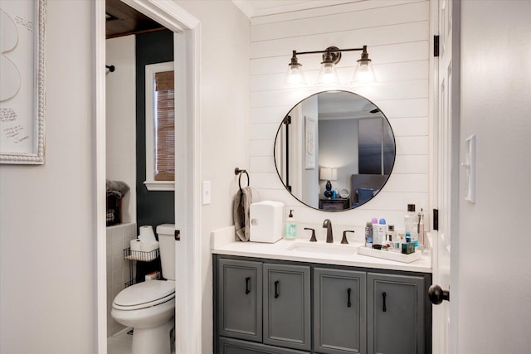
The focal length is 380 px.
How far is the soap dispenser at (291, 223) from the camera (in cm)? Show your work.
Edge pixels: (291, 209), (290, 240)
Physical size ~ 22.4 cm
Size in the image = sqrt((291 - 290)**2 + (240 - 209)**2) = 31 px
Distance from the camera = focal length * physical size / size in the image = 380 * 22.4 / 31 = 274.6 cm
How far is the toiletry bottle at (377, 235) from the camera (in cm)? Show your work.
Edge pixels: (376, 218), (377, 248)
Physical size ~ 19.4 cm
Size in the image = sqrt((377 - 376)**2 + (248 - 218)**2) = 30 px
Distance from the camera = focal length * physical size / size in the image = 380 * 19.4 / 30 = 245.7 cm
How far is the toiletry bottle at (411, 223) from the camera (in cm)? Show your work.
Edge pixels: (411, 203), (411, 240)
Physical size ~ 23.7 cm
Size in the image = 240 - 203 = 37 px
Distance from the camera = focal length * physical size / size in the image = 380 * 23.7 / 37 = 243.4 cm
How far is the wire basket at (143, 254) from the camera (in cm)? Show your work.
Edge pixels: (123, 255), (159, 255)
Physical size ~ 28.6 cm
Size in the image = 159 - 123 = 36 px
Distance from the camera = focal length * physical size / size in the image = 380 * 28.6 / 36 = 301.9 cm
